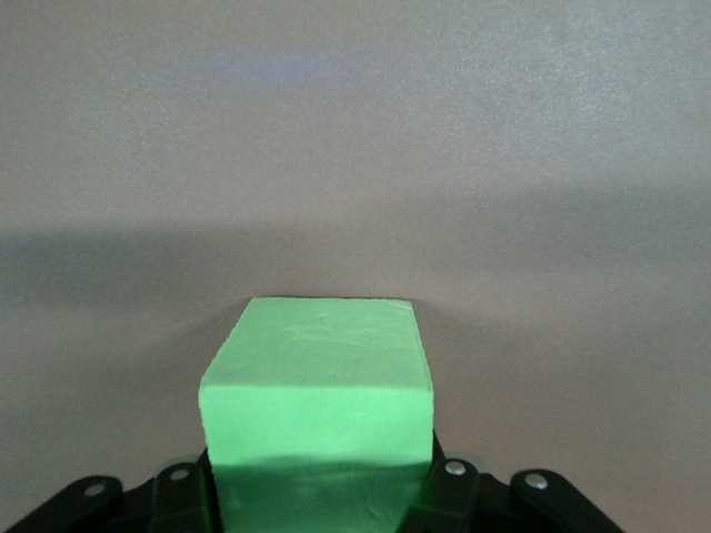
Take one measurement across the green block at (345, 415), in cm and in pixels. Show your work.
True size ≈ 5.7 cm
Endpoints: (202, 415), (432, 415)
Apparent size = 432 - 202 = 230 px
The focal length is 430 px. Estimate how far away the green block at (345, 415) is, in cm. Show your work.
Distance = focal length * true size / apparent size = 430 * 5.7 / 230 = 10.7 cm
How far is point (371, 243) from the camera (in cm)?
16.4
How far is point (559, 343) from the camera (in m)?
0.17
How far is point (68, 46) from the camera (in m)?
0.15
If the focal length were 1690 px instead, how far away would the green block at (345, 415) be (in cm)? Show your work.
Distance = focal length * true size / apparent size = 1690 * 5.7 / 230 = 41.9 cm
